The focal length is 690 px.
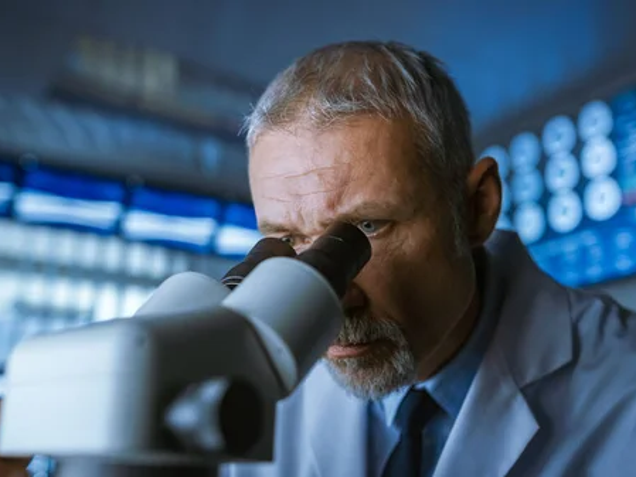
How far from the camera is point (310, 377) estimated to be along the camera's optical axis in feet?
4.77

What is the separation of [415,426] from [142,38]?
2.34 m

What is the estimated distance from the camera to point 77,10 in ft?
9.22

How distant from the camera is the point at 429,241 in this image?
1046 mm

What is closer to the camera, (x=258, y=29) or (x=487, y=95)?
(x=258, y=29)

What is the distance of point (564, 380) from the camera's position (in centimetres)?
121

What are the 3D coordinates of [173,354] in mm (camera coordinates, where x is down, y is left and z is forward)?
(69, 86, 417)

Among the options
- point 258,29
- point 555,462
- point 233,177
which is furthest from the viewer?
point 233,177

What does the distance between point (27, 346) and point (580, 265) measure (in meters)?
3.28

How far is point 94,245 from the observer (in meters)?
3.96

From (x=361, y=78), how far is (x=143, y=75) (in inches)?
96.3

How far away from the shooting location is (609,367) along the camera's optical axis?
3.91ft

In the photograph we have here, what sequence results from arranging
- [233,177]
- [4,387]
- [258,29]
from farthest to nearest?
[233,177] → [258,29] → [4,387]

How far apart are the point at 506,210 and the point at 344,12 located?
1.60m

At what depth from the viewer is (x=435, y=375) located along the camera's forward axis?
48.1 inches

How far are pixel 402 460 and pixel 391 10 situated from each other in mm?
2062

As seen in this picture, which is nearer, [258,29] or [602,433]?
[602,433]

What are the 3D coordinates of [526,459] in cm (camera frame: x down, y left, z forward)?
(36, -34, 112)

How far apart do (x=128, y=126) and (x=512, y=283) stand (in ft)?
9.41

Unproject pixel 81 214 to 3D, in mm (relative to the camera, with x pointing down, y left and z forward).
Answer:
(-134, 1315, 3882)

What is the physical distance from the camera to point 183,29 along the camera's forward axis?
2.94 metres

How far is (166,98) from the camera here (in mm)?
3544
